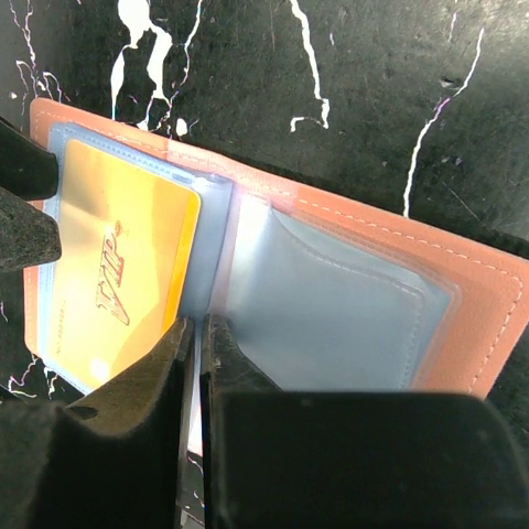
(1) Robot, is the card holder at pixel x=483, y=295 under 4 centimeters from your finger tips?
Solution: Nope.
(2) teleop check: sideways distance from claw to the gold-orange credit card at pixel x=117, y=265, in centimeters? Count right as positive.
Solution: -2.5
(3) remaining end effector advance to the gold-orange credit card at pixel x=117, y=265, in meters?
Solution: 0.017
